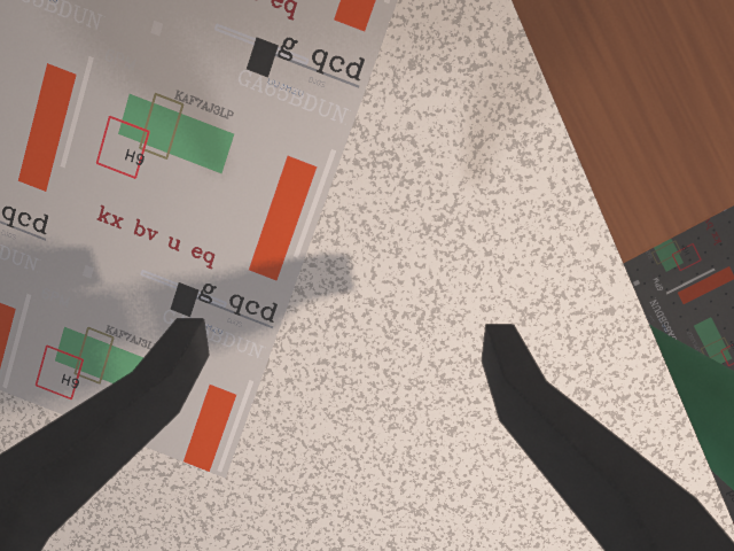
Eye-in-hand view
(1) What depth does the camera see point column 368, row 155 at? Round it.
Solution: about 9 in
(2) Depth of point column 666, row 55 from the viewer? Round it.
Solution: about 9 in
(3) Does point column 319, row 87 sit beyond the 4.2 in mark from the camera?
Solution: yep
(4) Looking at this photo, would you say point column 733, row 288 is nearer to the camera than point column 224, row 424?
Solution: nope
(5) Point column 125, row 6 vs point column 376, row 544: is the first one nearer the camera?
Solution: yep
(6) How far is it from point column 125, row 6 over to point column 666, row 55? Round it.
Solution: about 9 in
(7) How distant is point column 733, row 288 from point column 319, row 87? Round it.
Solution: about 47 in
